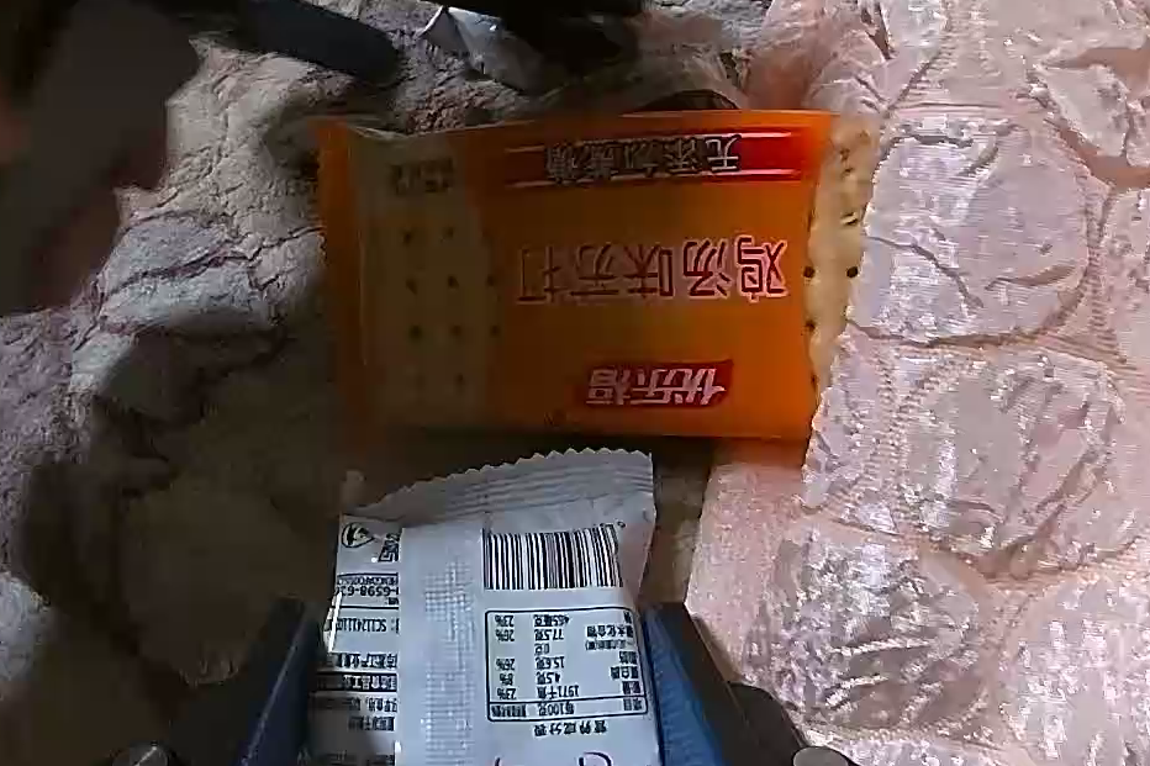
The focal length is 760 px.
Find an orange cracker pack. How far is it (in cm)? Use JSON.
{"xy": [583, 275], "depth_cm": 12.6}
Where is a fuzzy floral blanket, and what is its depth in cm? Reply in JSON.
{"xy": [93, 373], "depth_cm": 18.6}
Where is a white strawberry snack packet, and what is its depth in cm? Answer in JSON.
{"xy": [485, 730], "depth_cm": 10.1}
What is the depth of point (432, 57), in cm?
21.2
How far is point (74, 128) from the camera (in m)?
0.10
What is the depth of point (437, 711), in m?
0.10
